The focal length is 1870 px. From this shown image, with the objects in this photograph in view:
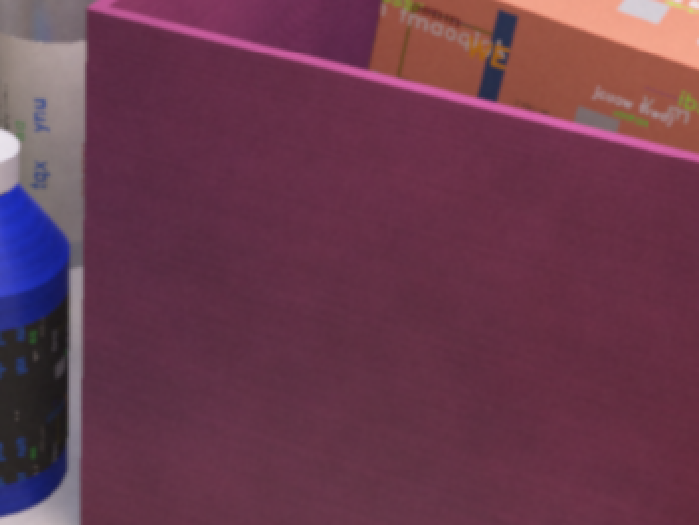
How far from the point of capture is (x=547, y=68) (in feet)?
2.158

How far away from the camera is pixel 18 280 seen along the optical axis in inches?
26.39

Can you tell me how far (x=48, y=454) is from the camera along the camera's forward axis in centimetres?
71.9

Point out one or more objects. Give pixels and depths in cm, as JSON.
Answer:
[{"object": "box", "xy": [672, 58], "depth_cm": 63.8}, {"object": "bottle", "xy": [46, 24], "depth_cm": 80.4}]

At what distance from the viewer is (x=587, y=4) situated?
66.1 cm

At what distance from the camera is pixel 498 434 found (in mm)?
609

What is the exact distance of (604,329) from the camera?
575 millimetres
